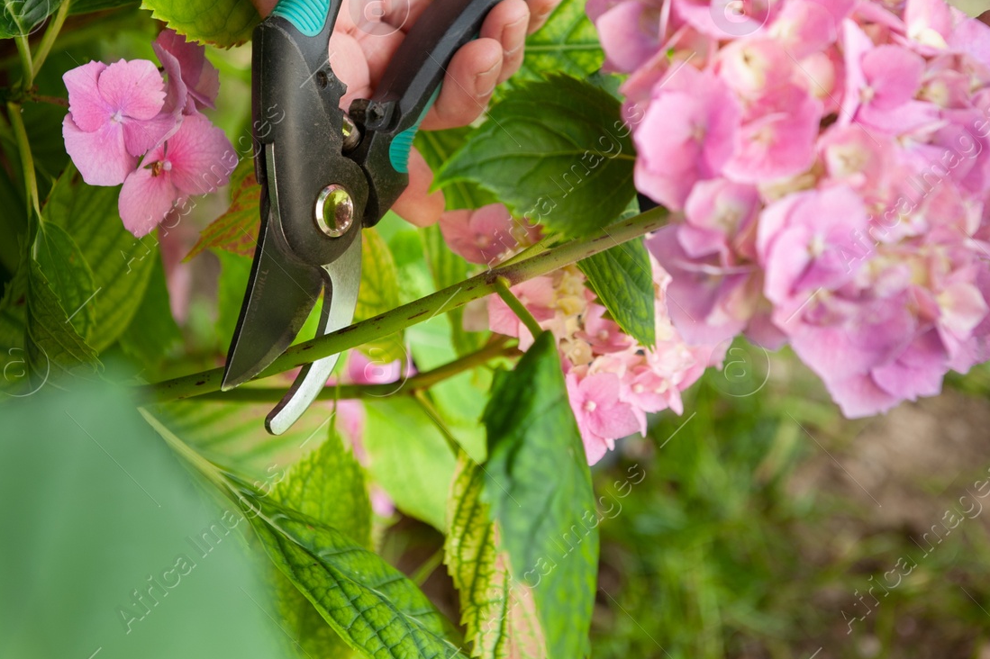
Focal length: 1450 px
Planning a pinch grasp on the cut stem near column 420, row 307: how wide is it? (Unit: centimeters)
0.5 centimeters.
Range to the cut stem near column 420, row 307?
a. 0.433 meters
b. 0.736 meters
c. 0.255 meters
a. 0.433 meters
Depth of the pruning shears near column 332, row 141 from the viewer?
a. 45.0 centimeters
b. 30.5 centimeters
a. 45.0 centimeters
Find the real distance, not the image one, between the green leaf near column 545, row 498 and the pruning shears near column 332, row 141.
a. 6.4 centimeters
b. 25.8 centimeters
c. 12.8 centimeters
c. 12.8 centimeters
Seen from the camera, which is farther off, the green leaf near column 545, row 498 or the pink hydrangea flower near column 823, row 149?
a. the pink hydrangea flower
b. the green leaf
b. the green leaf
